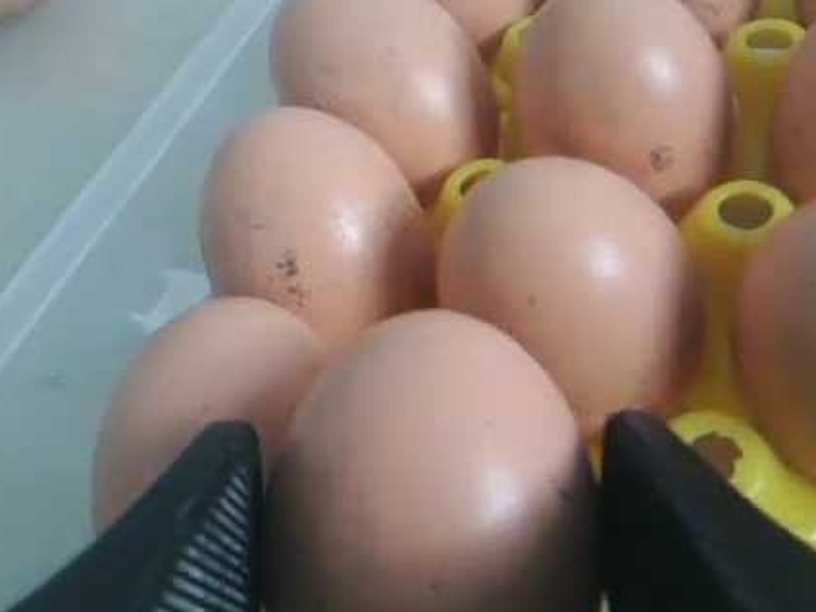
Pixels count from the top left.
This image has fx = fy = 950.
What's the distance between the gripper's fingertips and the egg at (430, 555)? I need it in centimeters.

Around 2.3 centimeters, I'd say.

